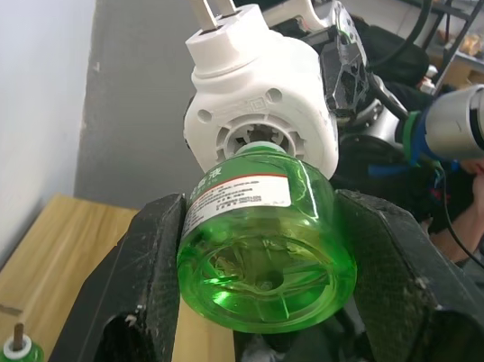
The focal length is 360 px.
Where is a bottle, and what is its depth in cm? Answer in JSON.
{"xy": [264, 238], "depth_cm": 7.9}
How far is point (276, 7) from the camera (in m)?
0.189
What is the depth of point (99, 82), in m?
0.685
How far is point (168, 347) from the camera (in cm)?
7.1
